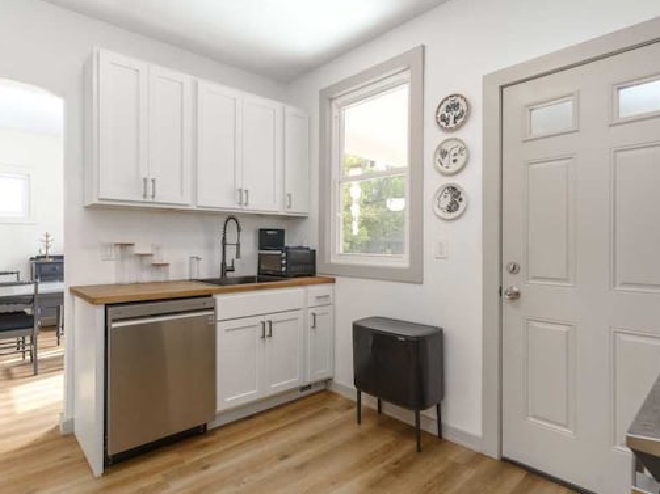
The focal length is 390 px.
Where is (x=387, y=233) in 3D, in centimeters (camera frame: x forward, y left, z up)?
(296, -42, 10)

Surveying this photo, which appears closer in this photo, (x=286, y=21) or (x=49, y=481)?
(x=49, y=481)

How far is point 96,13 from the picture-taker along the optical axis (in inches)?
96.4

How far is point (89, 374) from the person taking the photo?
80.1 inches

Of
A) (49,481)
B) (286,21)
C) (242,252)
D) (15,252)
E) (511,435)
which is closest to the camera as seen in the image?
(49,481)

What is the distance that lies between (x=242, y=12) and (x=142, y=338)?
7.02 ft

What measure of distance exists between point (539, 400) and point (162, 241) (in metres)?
2.62

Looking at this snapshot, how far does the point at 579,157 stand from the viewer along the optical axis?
203cm

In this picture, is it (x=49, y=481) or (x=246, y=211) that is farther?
(x=246, y=211)

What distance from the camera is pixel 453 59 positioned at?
250 cm

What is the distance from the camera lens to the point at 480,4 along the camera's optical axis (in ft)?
7.78

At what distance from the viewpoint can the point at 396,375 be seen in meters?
2.39

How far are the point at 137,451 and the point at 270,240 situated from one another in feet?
5.96

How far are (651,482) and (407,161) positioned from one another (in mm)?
2212

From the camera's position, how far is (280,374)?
2804 millimetres

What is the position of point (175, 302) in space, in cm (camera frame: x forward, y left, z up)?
(221, 92, -32)

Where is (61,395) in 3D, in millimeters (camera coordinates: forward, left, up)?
(2953, 2174, -1195)

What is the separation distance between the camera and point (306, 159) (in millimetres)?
3423

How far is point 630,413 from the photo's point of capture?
1884 millimetres

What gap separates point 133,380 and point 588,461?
2.34m

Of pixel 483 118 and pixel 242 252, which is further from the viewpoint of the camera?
pixel 242 252

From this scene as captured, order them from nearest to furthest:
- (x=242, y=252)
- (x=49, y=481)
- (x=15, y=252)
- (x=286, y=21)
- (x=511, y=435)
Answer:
(x=49, y=481)
(x=511, y=435)
(x=286, y=21)
(x=242, y=252)
(x=15, y=252)

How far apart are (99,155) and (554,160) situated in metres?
2.55
